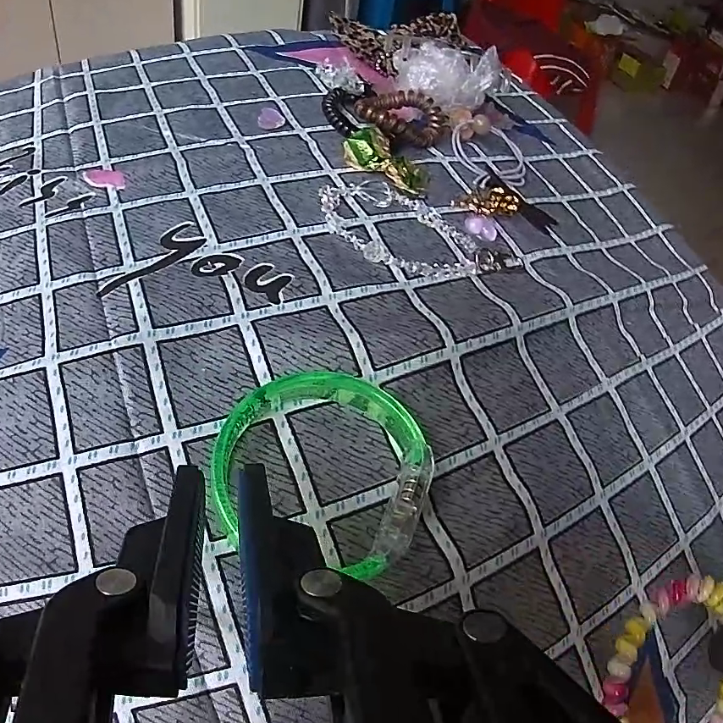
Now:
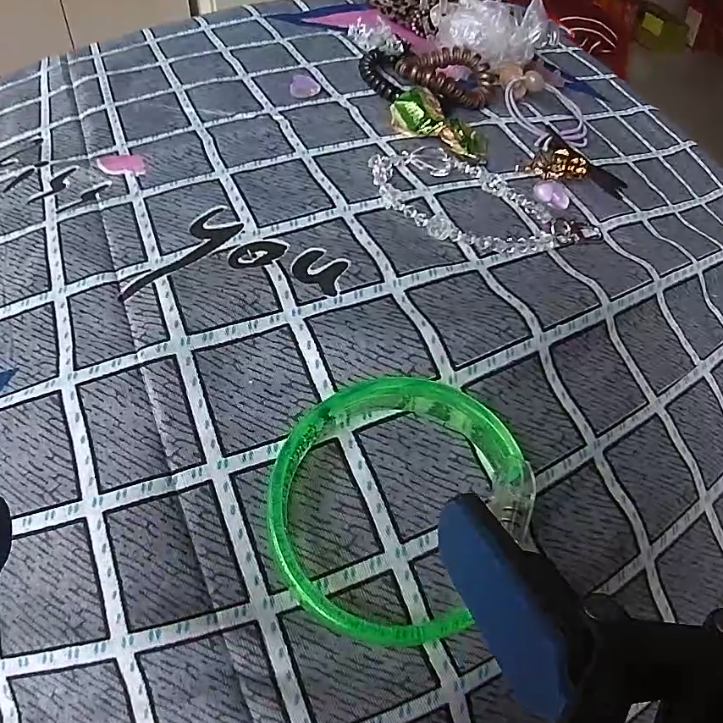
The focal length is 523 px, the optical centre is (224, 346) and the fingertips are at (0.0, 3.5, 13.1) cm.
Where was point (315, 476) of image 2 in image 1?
[252, 448]
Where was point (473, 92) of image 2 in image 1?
[422, 132]
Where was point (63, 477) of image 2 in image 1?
[44, 440]
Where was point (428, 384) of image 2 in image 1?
[351, 380]
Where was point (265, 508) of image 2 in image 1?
[209, 471]
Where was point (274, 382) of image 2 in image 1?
[223, 371]
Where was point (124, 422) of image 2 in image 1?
[97, 397]
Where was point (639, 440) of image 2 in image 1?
[539, 440]
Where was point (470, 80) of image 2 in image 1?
[421, 121]
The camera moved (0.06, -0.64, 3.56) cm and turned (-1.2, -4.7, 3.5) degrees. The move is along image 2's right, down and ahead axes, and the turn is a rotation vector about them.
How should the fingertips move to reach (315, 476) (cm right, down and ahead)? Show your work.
Same point in image 1: (252, 448)
Lens distortion: small
With the camera's turn undone = (252, 448) rotated by (1.2, 4.7, -3.5) degrees = (301, 434)
Disparity in y = 434 - 476 = -42 px
Pixels from centre = 434 - 346 = 88 px
Depth = (focal length · move down - pixels from centre · move ahead) / disparity = (523 · (-0.64) - 88 · 3.56) / (-42) = (-334.72 - 313.28) / (-42) = -648 / (-42) = 15.4 cm
Right of the camera = (x - centre x) · depth / focal length = (315 - 224) · 15.4 / 523 = 2.7 cm
Down from the camera = (y - centre y) · depth / focal length = (476 - 346) · 15.4 / 523 = 3.8 cm
From the fingertips = (right, down, depth) - fingertips = (2.7, 3.8, 15.4) - (0.0, 3.5, 13.1) = (2.7, 0.3, 2.3) cm
Would closing now pinch that exact spot? no
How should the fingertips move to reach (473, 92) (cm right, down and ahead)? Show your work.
Same point in image 1: (422, 132)
Lens distortion: too large to triangulate
Depth by eye ≈ 24.0 cm
Right of the camera ≈ 13.7 cm
Down from the camera ≈ -14.0 cm
From the fingertips = (right, down, depth) - fingertips = (13.7, -14.0, 24.0) - (0.0, 3.5, 13.1) = (13.7, -17.5, 10.9) cm
Would closing now pinch that exact spot? no
